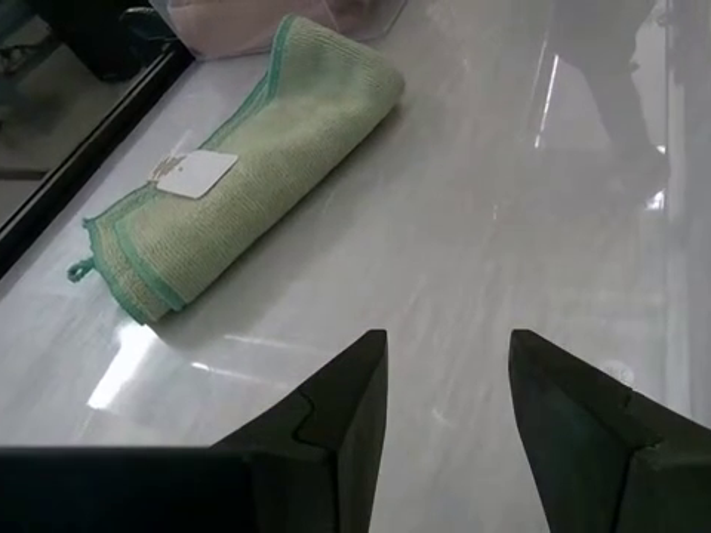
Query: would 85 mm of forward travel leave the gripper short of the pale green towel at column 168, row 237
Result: Yes.
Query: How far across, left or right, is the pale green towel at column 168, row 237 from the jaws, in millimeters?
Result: left by 136
